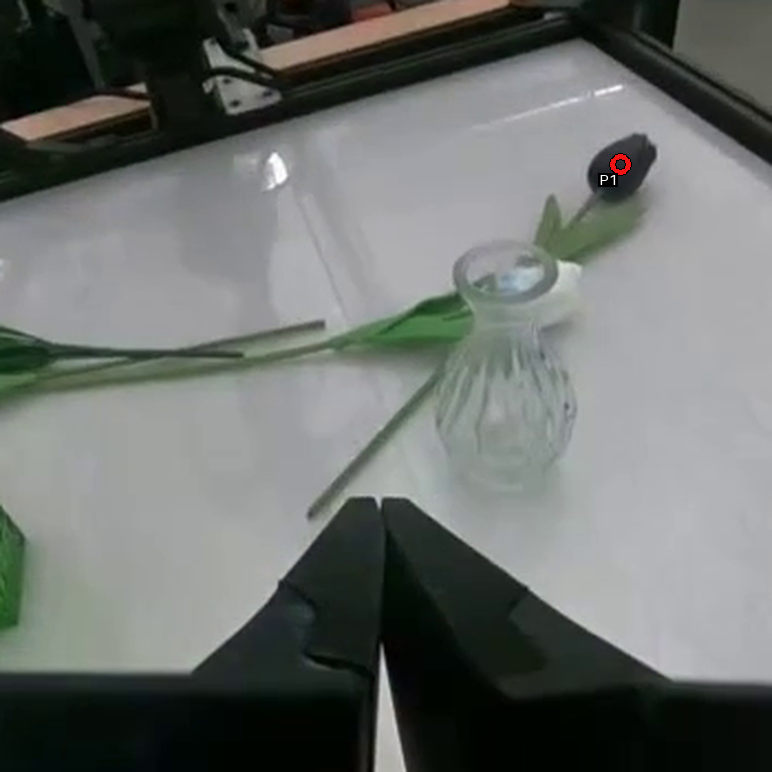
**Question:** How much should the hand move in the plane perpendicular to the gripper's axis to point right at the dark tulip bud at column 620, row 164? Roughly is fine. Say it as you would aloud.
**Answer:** one hundred eighty millimetres to the right, then thirty-eight millimetres up

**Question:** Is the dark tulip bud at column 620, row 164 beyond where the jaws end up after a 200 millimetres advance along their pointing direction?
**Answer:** yes

